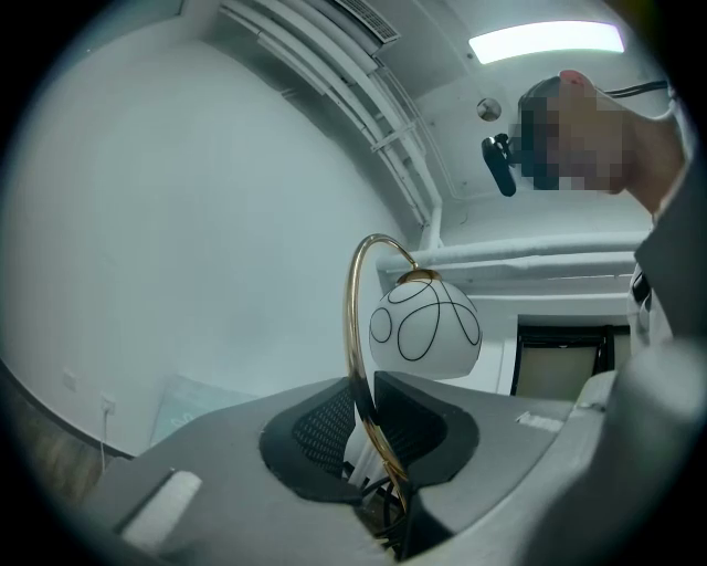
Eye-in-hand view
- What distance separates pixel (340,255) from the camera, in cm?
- 125.7 centimeters, roughly.
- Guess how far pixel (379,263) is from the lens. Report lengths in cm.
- 153.7 centimeters or so.
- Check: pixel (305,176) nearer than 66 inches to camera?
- Yes.
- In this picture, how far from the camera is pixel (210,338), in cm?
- About 65.2 centimeters.
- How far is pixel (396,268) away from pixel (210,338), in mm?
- It comes to 1398 millimeters.
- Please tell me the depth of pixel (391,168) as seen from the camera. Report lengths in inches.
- Pixel (391,168) sits about 52.7 inches away.
